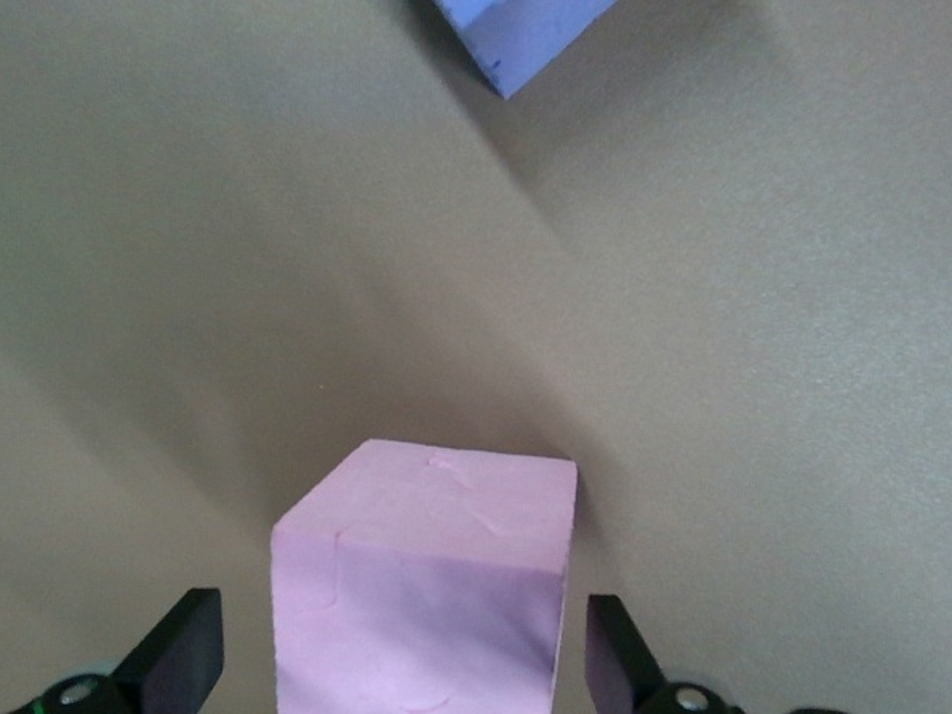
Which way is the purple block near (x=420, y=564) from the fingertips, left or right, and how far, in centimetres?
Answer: right by 0.5
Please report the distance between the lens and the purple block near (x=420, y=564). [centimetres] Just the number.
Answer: 12.2
